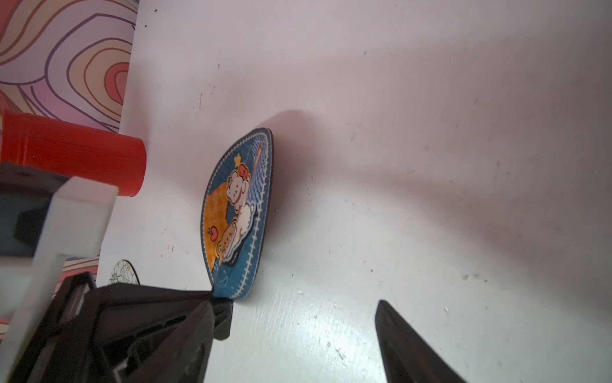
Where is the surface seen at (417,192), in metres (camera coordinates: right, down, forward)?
(0.081, 0.001, 0.144)

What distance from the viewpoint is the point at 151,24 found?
0.426 m

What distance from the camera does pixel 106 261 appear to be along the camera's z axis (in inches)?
17.73

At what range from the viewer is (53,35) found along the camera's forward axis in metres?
0.411

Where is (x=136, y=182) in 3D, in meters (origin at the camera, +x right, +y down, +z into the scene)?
(-0.288, -0.015, 0.386)

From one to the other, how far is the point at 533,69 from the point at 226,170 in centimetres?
22.6

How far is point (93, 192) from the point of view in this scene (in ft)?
0.387

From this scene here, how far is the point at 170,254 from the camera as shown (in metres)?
0.312

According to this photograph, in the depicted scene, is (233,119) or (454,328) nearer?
(454,328)

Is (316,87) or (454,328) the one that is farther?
(316,87)

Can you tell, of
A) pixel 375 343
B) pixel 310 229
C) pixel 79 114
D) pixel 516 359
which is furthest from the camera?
pixel 79 114

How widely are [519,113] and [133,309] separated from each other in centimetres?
25.6

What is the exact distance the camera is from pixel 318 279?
17.9 centimetres

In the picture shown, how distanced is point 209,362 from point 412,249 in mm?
251

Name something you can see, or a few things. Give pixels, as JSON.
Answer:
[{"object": "blue coaster", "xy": [238, 212]}]

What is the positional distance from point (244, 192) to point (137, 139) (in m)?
0.340

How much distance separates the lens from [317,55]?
0.199m

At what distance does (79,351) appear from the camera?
11.0 centimetres
